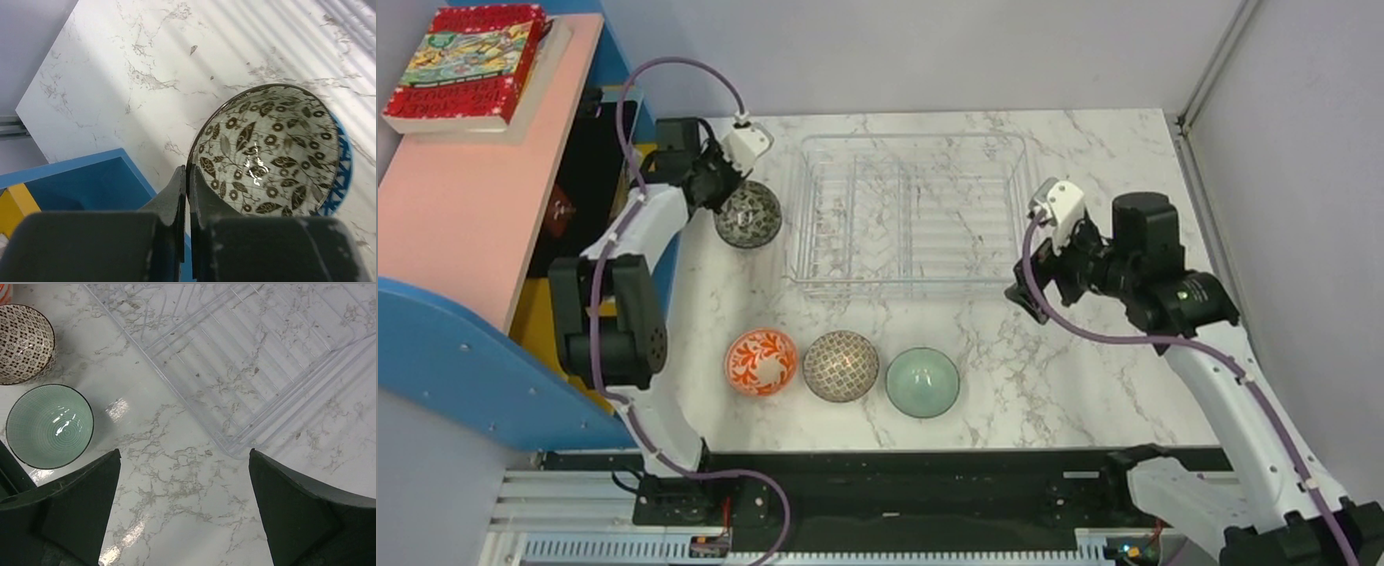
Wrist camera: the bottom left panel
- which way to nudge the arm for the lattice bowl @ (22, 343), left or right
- left
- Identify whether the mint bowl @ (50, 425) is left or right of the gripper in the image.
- left
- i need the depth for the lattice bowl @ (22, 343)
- around 355 mm
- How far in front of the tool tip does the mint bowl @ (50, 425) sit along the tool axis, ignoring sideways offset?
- around 135 mm
